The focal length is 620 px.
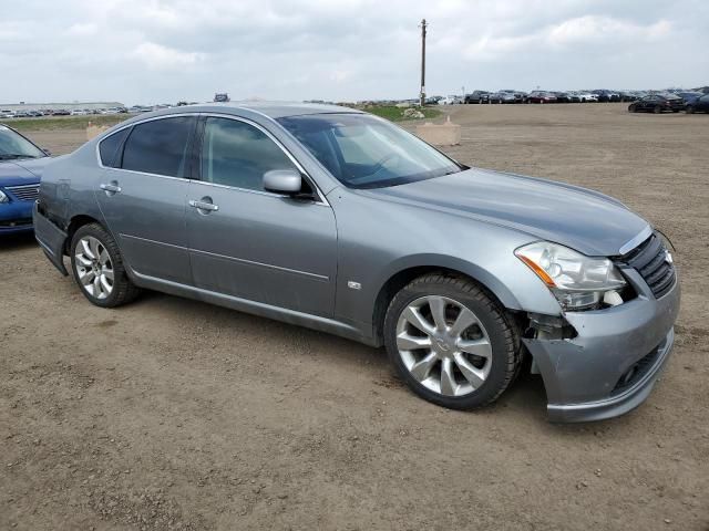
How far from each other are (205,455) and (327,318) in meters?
1.11

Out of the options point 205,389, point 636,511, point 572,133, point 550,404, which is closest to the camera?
point 636,511

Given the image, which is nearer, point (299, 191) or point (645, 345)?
point (645, 345)

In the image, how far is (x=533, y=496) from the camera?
269 cm

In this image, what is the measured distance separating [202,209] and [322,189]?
95 cm

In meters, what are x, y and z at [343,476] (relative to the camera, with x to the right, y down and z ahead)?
(-0.05, 0.97, 2.84)

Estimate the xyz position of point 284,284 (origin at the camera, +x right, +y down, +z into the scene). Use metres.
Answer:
(-0.44, 0.12, 3.85)

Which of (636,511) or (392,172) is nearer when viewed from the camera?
(636,511)

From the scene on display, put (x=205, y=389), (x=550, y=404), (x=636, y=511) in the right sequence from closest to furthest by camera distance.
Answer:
(x=636, y=511) → (x=550, y=404) → (x=205, y=389)

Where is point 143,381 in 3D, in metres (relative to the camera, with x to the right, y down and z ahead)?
(-1.30, 0.72, 3.83)

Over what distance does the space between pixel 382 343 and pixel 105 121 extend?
163 feet

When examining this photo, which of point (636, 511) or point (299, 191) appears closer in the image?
point (636, 511)

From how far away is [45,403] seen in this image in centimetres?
357

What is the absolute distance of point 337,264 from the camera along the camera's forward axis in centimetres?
359

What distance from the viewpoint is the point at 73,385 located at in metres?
3.79

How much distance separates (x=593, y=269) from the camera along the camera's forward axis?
119 inches

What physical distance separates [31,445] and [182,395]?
2.67 feet

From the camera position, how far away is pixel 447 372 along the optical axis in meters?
3.34

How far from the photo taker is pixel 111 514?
2600 millimetres

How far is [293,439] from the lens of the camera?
315 centimetres

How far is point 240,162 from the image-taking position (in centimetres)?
411

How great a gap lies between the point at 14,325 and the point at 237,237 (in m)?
2.18

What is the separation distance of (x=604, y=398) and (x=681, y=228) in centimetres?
525
